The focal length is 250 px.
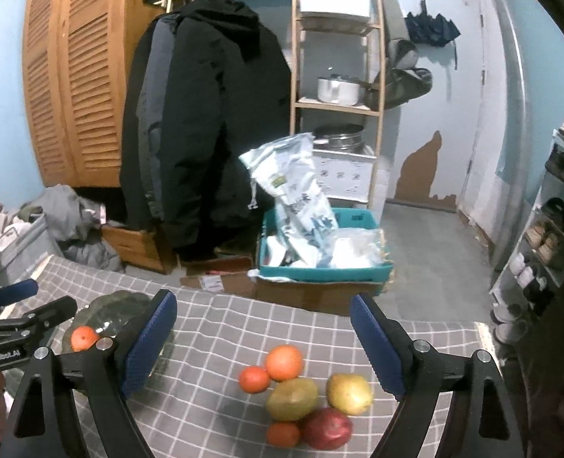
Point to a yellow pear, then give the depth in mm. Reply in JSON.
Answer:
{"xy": [350, 394], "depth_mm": 285}

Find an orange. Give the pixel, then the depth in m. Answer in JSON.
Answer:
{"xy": [84, 338], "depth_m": 0.311}

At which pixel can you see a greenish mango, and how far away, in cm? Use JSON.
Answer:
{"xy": [291, 399], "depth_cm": 27.2}

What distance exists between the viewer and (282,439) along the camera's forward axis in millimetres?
241

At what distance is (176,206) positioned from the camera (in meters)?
0.628

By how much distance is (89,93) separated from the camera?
0.571 meters

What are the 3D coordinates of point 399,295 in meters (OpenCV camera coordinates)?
(0.518, 0.290, 0.967)

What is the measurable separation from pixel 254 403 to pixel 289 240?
428 millimetres

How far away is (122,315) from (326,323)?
0.411 metres

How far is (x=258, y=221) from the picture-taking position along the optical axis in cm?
74.6

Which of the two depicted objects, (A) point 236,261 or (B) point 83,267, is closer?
(B) point 83,267

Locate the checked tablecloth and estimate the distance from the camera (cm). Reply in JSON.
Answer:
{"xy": [209, 410], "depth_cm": 28.4}

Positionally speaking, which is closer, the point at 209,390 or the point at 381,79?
the point at 209,390

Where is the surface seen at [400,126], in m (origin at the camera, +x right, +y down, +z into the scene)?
(0.785, -0.661, 1.372)

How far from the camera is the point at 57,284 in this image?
44.0cm

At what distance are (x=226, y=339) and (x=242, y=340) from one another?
0.027 metres

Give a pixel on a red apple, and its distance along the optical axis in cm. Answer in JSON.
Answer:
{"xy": [327, 428], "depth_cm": 24.1}

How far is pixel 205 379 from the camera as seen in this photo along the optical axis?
322 millimetres

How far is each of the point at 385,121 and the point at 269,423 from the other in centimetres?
113.4

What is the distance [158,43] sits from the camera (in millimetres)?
485

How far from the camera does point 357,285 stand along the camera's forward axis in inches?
24.36

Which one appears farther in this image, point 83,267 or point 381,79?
point 381,79
